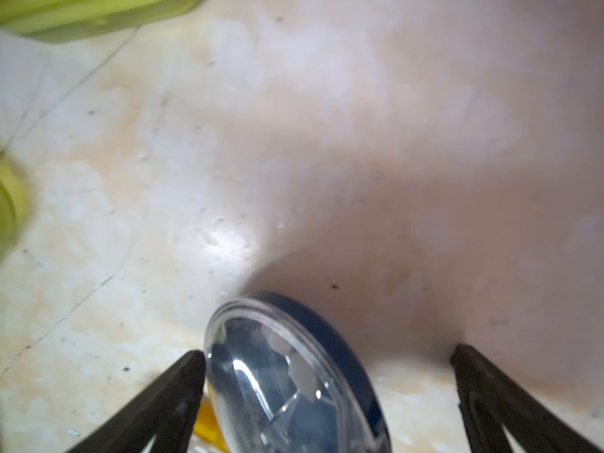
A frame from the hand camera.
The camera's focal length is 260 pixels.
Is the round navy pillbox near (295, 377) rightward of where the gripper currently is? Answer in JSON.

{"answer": false}

